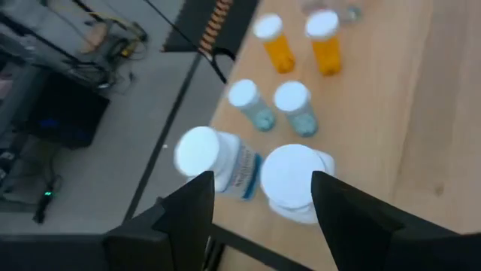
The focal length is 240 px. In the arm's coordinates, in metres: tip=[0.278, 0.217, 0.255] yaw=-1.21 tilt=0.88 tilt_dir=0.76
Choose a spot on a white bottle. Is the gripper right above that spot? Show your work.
White bottle: pixel (211, 150)
Going straight down, the gripper lands at: (286, 195)
Offset right in the picture: about -0.051 m
Offset up in the picture: about 0.037 m
Picture right, in the arm's axes = (cos(yaw), sin(yaw)) = (cos(-1.21), sin(-1.21)) = (0.353, -0.936)
Picture up, in the arm's axes = (-sin(yaw), cos(yaw)) = (0.936, 0.353)
Move = offset right * picture right + offset up * picture up = -0.051 * (0.353, -0.936) + 0.037 * (0.936, 0.353) = (0.017, 0.061) m
New position = tip + move = (0.278, 0.217) + (0.017, 0.061) = (0.295, 0.278) m
Distance to move = sqrt(0.017^2 + 0.061^2) = 0.063 m
Lined up (within 0.02 m)? 0.063 >= 0.02, so no
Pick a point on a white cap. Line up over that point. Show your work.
White cap: pixel (323, 21)
Going straight down, the gripper lands at: (286, 195)
Offset right in the picture: about 0.037 m
Offset up in the picture: about 0.141 m
Picture right, in the arm's axes = (cos(yaw), sin(yaw)) = (cos(-1.21), sin(-1.21)) = (0.353, -0.936)
Picture up, in the arm's axes = (-sin(yaw), cos(yaw)) = (0.936, 0.353)
Move = offset right * picture right + offset up * picture up = 0.037 * (0.353, -0.936) + 0.141 * (0.936, 0.353) = (0.145, 0.015) m
New position = tip + move = (0.278, 0.217) + (0.145, 0.015) = (0.423, 0.232) m
Distance to move = sqrt(0.145^2 + 0.015^2) = 0.146 m
Already lined up (within 0.02 m)? 0.146 >= 0.02, so no
